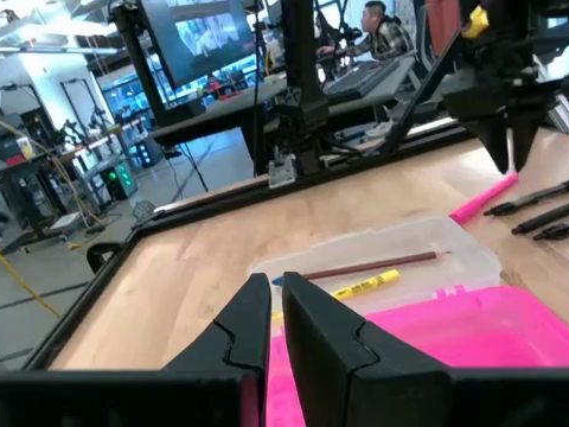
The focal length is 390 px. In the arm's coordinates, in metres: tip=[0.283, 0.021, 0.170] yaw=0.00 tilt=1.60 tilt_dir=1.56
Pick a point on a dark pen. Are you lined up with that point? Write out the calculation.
Dark pen: pixel (563, 230)
Where the gripper would land if lowered straight down: below the image
Offset right in the image ≈ 0.255 m
Offset up in the image ≈ 0.238 m
Image right, in the arm's axes = (cos(yaw), sin(yaw)) = (cos(0.00), sin(0.00)) = (1.000, 0.000)
Image up, in the arm's axes = (-sin(yaw), cos(yaw)) = (0.000, 1.000)
Move = offset right × image right + offset up × image up = 0.255 × (1.000, 0.000) + 0.238 × (0.000, 1.000) = (0.255, 0.238) m
Target = tip + move = (0.283, 0.021) + (0.255, 0.238) = (0.538, 0.259) m
Distance to move = √(0.255² + 0.238²) = 0.349 m
Lined up (within 0.02 m)? 0.349 ≥ 0.02, so no
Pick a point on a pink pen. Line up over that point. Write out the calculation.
Pink pen: pixel (468, 209)
Where the gripper would land if lowered straight down: below the image
Offset right in the image ≈ 0.218 m
Offset up in the image ≈ 0.328 m
Image right, in the arm's axes = (cos(yaw), sin(yaw)) = (cos(0.00), sin(0.00)) = (1.000, 0.000)
Image up, in the arm's axes = (-sin(yaw), cos(yaw)) = (0.000, 1.000)
Move = offset right × image right + offset up × image up = 0.218 × (1.000, 0.000) + 0.328 × (0.000, 1.000) = (0.218, 0.328) m
Target = tip + move = (0.283, 0.021) + (0.218, 0.328) = (0.501, 0.349) m
Distance to move = √(0.218² + 0.328²) = 0.394 m
Lined up already (within 0.02 m)? 0.394 ≥ 0.02, so no
